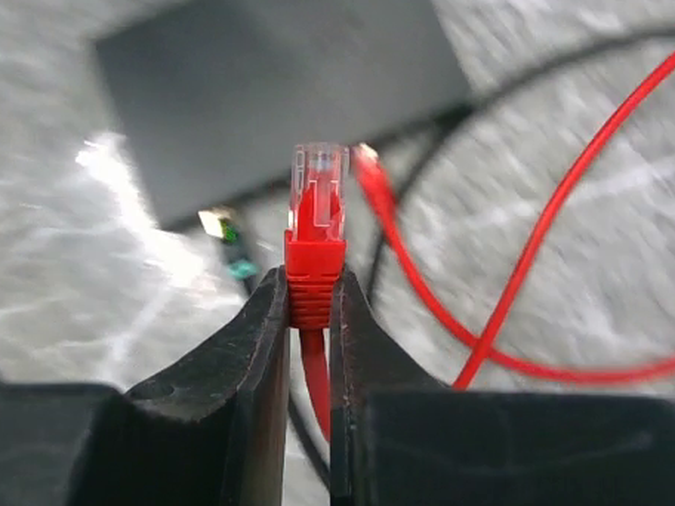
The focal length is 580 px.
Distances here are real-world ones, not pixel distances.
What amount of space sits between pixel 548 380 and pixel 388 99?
151 mm

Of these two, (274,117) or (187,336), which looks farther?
(187,336)

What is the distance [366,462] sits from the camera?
0.034 meters

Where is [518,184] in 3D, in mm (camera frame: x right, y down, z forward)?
(88, -34, 281)

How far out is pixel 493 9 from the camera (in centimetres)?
28.4

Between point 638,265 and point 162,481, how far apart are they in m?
0.282

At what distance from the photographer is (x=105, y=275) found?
29.3cm

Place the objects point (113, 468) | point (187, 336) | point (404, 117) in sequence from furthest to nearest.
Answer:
point (187, 336)
point (404, 117)
point (113, 468)

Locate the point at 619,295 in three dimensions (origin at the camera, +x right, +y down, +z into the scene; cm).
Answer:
(13.3, 2.0, 27.7)

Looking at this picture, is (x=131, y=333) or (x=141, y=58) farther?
(x=131, y=333)

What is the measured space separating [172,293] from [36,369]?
79mm

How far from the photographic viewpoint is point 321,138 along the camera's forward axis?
26.2 centimetres

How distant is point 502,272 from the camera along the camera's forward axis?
28.0 centimetres

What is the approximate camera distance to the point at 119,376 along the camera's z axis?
0.291m

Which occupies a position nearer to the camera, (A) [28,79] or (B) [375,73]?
(B) [375,73]

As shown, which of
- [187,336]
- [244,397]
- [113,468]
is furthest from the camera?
[187,336]

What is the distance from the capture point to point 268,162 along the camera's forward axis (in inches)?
10.37

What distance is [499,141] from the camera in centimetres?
28.2

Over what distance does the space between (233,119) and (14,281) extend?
5.65 inches

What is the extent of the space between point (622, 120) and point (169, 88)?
217 mm

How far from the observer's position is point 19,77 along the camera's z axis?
0.299 metres

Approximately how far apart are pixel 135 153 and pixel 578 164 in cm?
21.0

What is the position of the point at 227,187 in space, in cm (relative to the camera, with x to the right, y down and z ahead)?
(-5.1, -3.0, 26.5)
